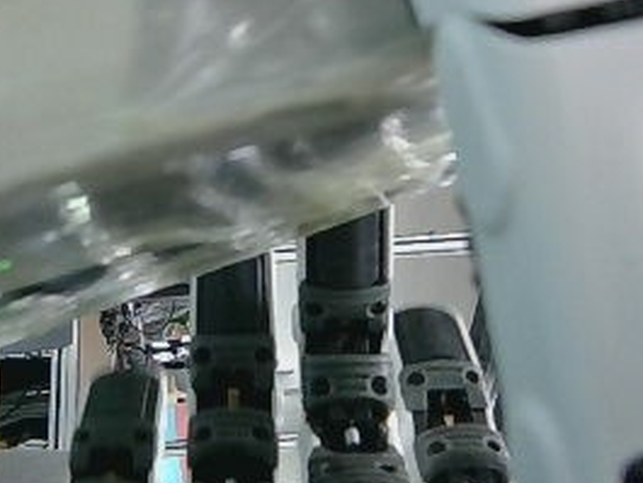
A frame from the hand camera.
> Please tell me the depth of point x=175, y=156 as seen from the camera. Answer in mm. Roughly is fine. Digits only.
172
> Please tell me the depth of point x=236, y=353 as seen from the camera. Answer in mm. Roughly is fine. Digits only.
232
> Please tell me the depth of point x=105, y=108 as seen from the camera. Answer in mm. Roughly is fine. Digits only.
169
